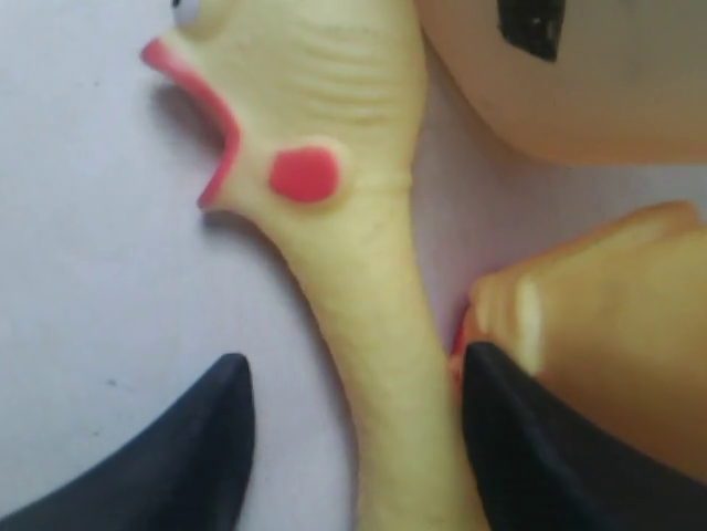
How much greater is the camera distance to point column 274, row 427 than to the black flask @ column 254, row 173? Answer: I don't see a black flask.
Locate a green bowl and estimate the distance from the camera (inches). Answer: The camera can't see the green bowl from here.
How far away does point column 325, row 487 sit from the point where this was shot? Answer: 5.4 inches
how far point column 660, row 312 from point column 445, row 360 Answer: 1.8 inches
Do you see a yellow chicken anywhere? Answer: Yes
